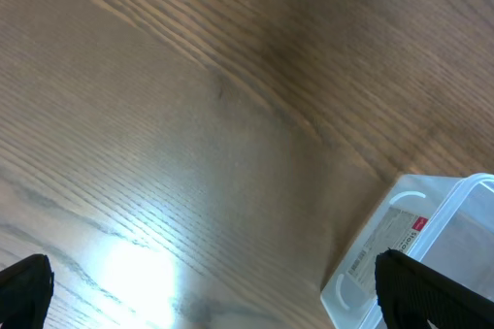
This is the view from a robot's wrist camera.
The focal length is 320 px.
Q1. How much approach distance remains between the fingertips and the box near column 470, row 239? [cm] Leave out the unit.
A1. 19.5

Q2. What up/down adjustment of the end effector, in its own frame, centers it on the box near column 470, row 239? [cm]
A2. down 15.9

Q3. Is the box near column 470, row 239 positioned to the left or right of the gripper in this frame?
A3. right

